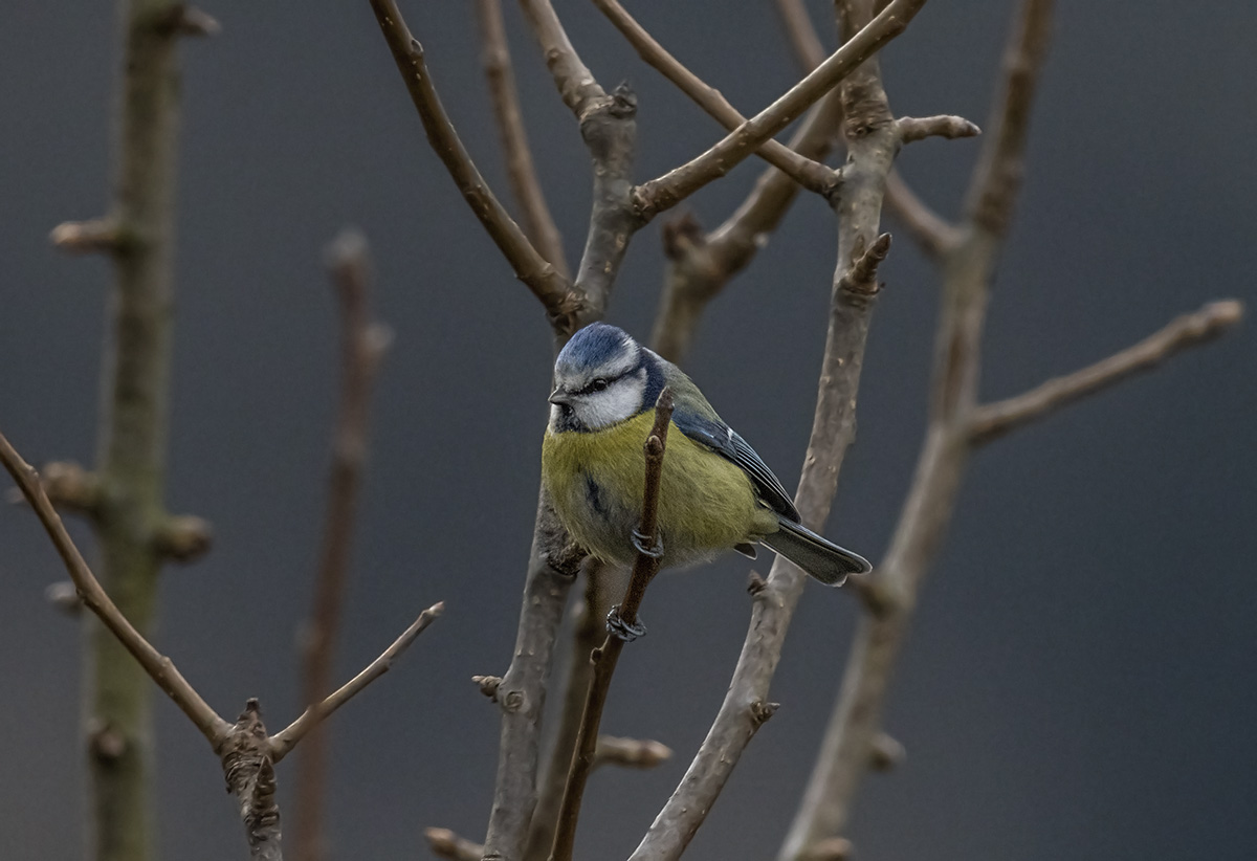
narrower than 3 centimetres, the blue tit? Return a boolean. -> false
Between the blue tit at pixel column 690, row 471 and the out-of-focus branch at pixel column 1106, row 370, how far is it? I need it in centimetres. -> roughly 12.7 centimetres
